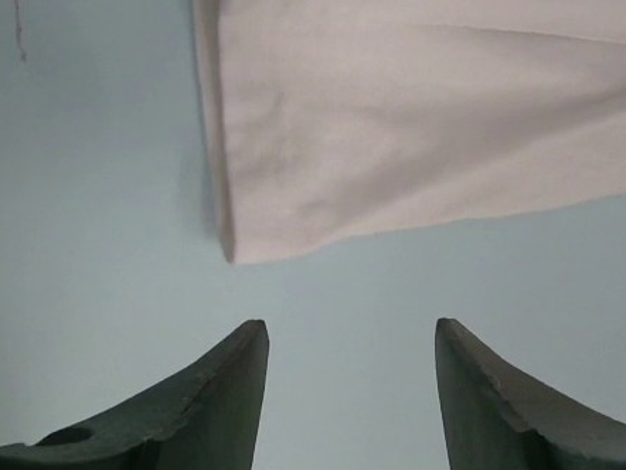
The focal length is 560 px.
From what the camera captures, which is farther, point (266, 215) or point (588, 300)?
point (588, 300)

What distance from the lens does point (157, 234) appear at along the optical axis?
225 millimetres

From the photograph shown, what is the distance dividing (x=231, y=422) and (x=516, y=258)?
0.231 m

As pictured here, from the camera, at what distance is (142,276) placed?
23.0cm

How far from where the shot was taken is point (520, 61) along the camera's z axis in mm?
242

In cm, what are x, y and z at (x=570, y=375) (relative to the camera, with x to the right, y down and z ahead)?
(17.4, 9.5, 35.7)

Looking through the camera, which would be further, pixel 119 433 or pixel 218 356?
pixel 218 356

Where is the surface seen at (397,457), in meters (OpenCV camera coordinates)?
(0.052, 0.138, 0.332)

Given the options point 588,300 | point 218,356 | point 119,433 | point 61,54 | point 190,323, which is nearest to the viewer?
point 119,433

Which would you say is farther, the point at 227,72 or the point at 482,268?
the point at 482,268

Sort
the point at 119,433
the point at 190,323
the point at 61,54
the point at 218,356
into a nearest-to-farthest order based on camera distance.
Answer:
the point at 119,433, the point at 218,356, the point at 61,54, the point at 190,323

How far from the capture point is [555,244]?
30.1 centimetres

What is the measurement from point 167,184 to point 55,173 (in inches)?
1.50

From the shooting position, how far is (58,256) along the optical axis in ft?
0.708

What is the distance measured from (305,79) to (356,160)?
4.1cm

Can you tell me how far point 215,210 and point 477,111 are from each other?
0.123 m

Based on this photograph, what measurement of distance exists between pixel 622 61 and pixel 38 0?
24.7 cm

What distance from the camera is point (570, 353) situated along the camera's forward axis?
1.138 feet

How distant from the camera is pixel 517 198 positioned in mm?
278

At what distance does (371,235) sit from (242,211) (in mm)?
63

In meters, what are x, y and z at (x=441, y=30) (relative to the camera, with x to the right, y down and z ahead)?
(0.052, -0.082, 0.224)

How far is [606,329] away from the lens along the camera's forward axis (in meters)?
0.351

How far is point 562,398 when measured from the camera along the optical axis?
88 millimetres
